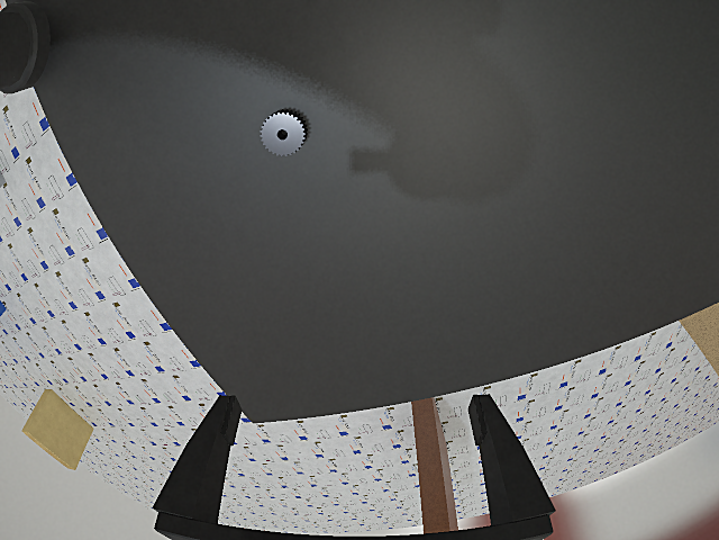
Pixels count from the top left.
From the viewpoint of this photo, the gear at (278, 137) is 24.5 cm away.
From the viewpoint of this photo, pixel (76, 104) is 22.8 cm away.
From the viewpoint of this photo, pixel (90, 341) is 171.8 cm away.
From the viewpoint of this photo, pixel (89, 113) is 23.5 cm away.
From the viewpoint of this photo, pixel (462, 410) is 198.3 cm away.
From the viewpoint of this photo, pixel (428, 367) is 40.8 cm away.
